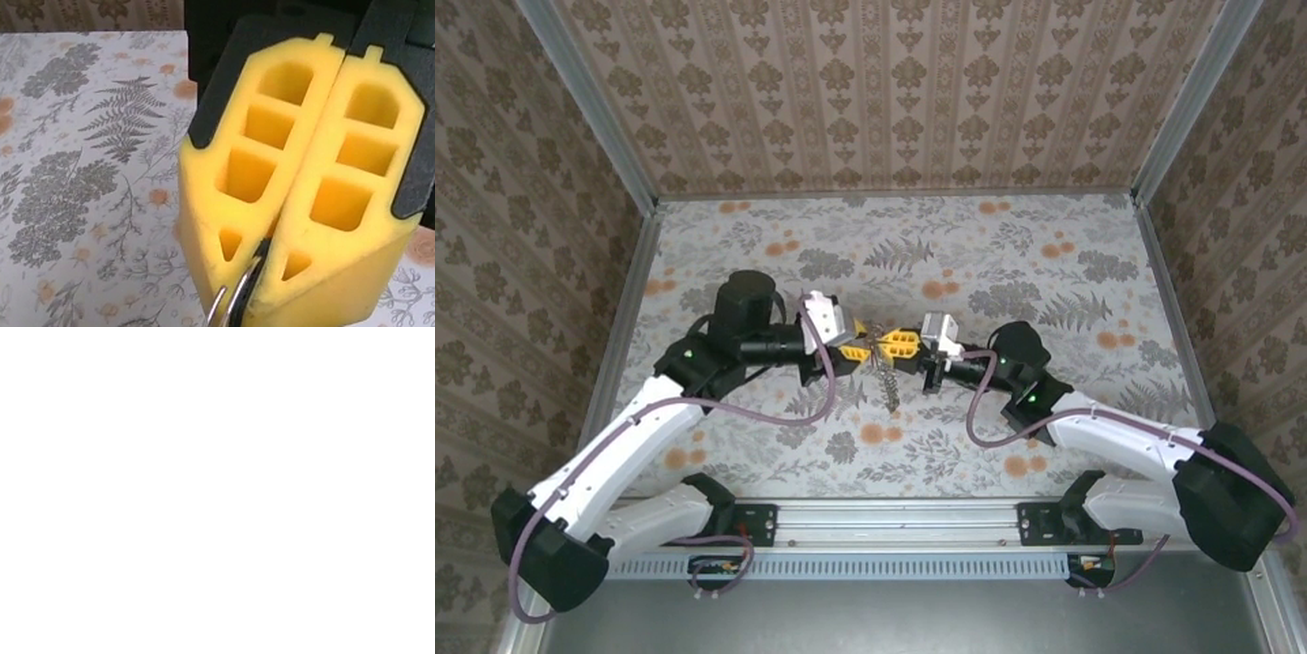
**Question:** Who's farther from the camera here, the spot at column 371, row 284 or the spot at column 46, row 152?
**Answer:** Ranking the spot at column 371, row 284 and the spot at column 46, row 152 by depth, the farther comes out as the spot at column 46, row 152.

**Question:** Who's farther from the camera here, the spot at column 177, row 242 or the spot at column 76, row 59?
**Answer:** Ranking the spot at column 177, row 242 and the spot at column 76, row 59 by depth, the farther comes out as the spot at column 76, row 59.

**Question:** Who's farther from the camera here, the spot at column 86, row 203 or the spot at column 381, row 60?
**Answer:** Ranking the spot at column 86, row 203 and the spot at column 381, row 60 by depth, the farther comes out as the spot at column 86, row 203.

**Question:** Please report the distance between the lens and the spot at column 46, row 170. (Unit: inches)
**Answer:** In this image, the depth of the spot at column 46, row 170 is roughly 21.5 inches.

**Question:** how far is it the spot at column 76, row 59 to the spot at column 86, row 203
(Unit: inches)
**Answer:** A string stretched from the spot at column 76, row 59 to the spot at column 86, row 203 would measure 10.9 inches.

